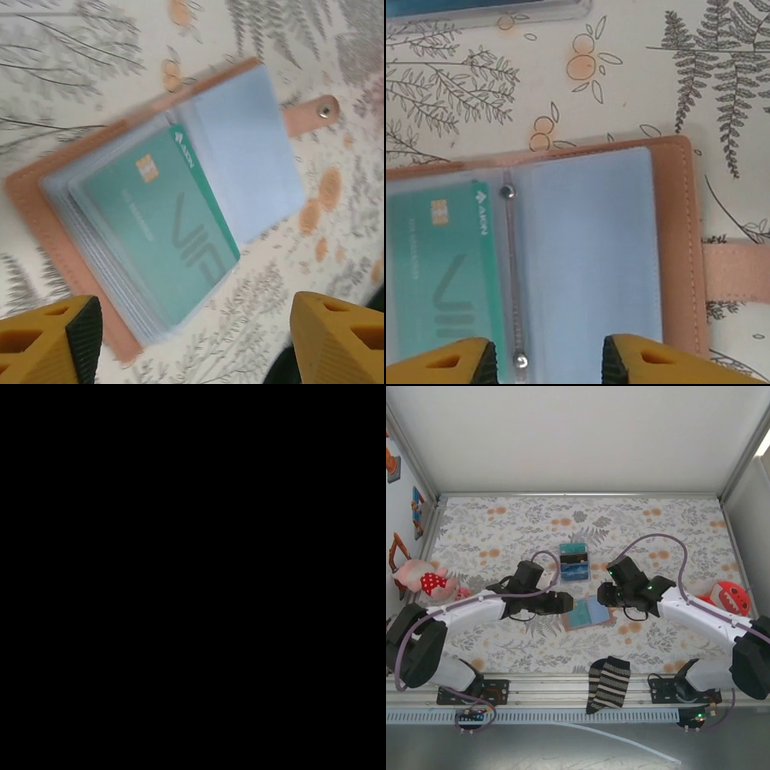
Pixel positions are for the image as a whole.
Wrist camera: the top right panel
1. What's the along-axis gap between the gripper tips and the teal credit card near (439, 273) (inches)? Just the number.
4.1
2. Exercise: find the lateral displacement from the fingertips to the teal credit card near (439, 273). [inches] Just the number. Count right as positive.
-2.0
